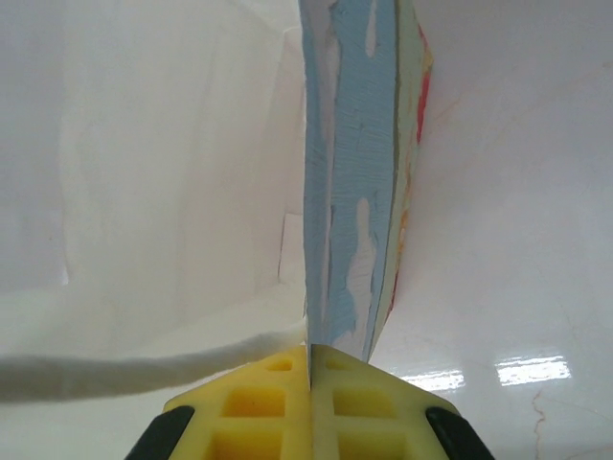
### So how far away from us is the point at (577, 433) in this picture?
28.5cm

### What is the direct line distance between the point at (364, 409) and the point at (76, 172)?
38.3cm

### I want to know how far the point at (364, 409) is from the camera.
7.3cm

